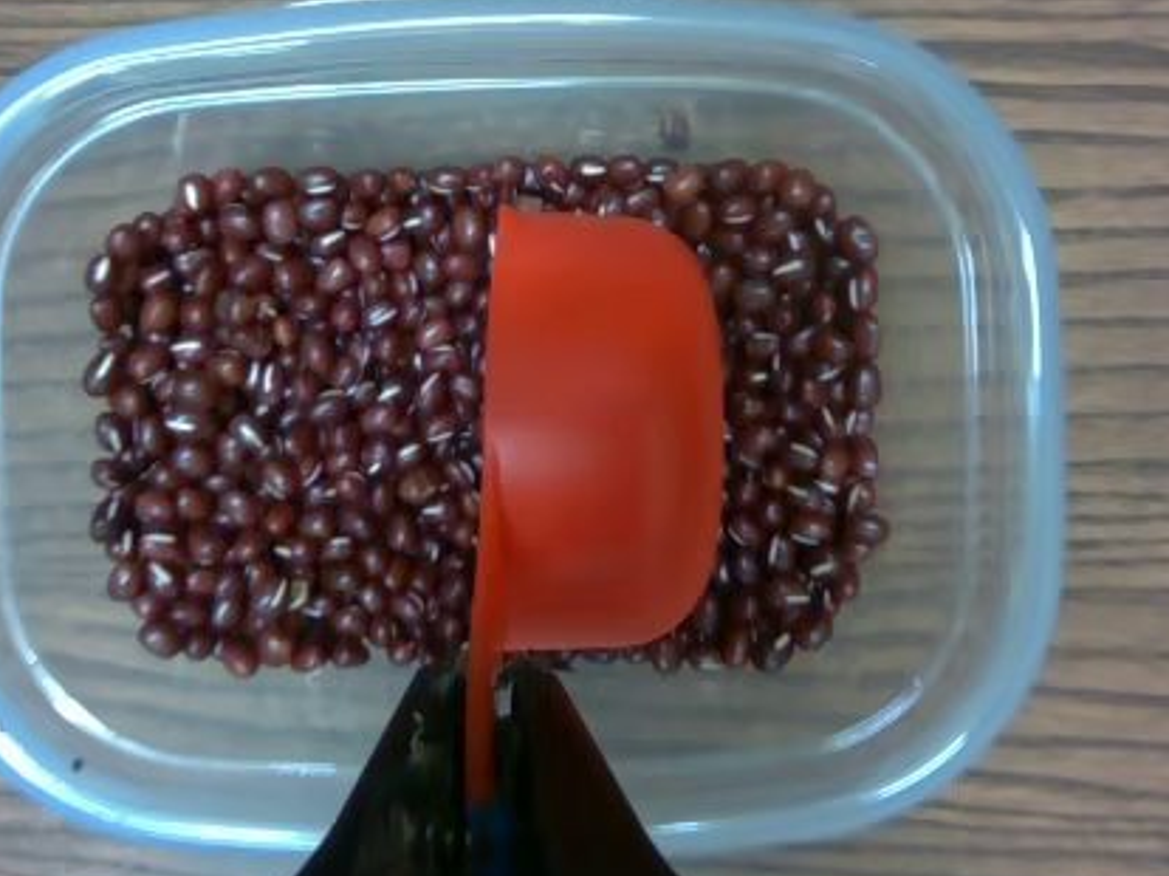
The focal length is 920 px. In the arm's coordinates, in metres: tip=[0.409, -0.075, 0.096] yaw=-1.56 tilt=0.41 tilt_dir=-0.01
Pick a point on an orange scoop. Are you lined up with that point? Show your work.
Orange scoop: pixel (602, 484)
Where the gripper would land: (507, 532)
Gap right in the image ≈ 0.010 m
Gap up in the image ≈ 0.023 m
Image right, in the arm's axes = (cos(yaw), sin(yaw)) = (cos(-1.56), sin(-1.56)) = (0.011, -1.000)
Image up, in the arm's axes = (-sin(yaw), cos(yaw)) = (1.000, 0.011)
Move = gap right × image right + gap up × image up = 0.010 × (0.011, -1.000) + 0.023 × (1.000, 0.011) = (0.023, -0.010) m
New position = tip + move = (0.409, -0.075) + (0.023, -0.010) = (0.432, -0.085) m
Distance to move = √(0.023² + (-0.010)²) = 0.025 m
Lined up (within 0.02 m)? 0.025 ≥ 0.02, so no
